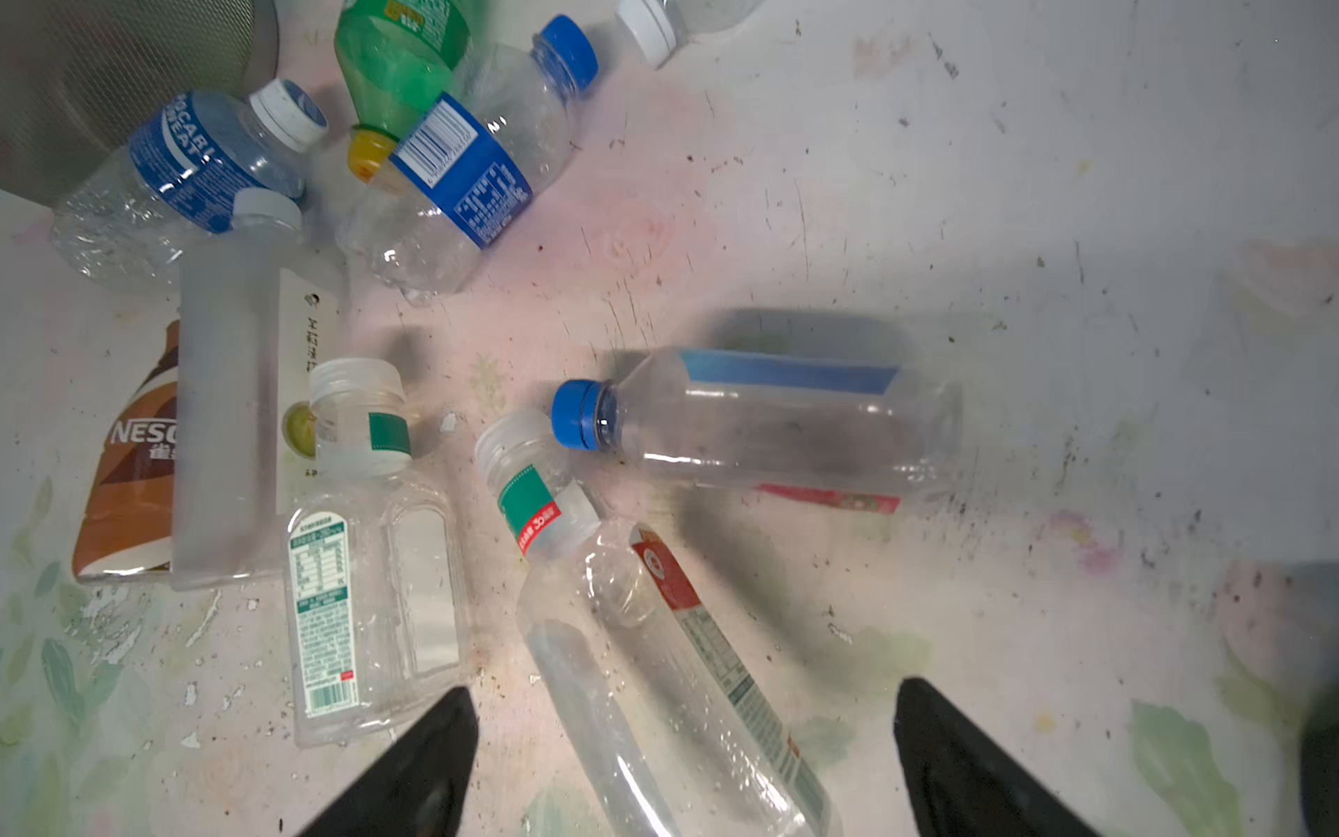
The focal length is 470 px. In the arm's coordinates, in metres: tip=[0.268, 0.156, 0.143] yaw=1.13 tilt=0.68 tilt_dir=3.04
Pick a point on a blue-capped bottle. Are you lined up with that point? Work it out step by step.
Blue-capped bottle: at (485, 152)
Spot straight below the gripper: (748, 603)
Offset right in the image ≈ -0.114 m
Offset up in the image ≈ 0.200 m
Image right, in the arm's axes = (cos(yaw), sin(yaw)) = (cos(1.13), sin(1.13)) = (0.427, 0.904)
Image up, in the arm's axes = (-sin(yaw), cos(yaw)) = (-0.904, 0.427)
Move = offset right × image right + offset up × image up = -0.114 × (0.427, 0.904) + 0.200 × (-0.904, 0.427) = (-0.229, -0.018) m
Target = tip + move = (0.268, 0.156) + (-0.229, -0.018) = (0.039, 0.138) m
Distance to move = √((-0.229)² + (-0.018)²) = 0.230 m
Lined up (within 0.02 m)? 0.230 ≥ 0.02, so no
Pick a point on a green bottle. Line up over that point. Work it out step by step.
Green bottle: at (402, 42)
Spot straight below the gripper: (748, 603)
Offset right in the image ≈ -0.163 m
Offset up in the image ≈ 0.265 m
Image right, in the arm's axes = (cos(yaw), sin(yaw)) = (cos(1.13), sin(1.13)) = (0.427, 0.904)
Image up, in the arm's axes = (-sin(yaw), cos(yaw)) = (-0.904, 0.427)
Move = offset right × image right + offset up × image up = -0.163 × (0.427, 0.904) + 0.265 × (-0.904, 0.427) = (-0.309, -0.034) m
Target = tip + move = (0.268, 0.156) + (-0.309, -0.034) = (-0.041, 0.122) m
Distance to move = √((-0.309)² + (-0.034)²) = 0.311 m
Lined up already (within 0.02 m)? 0.311 ≥ 0.02, so no
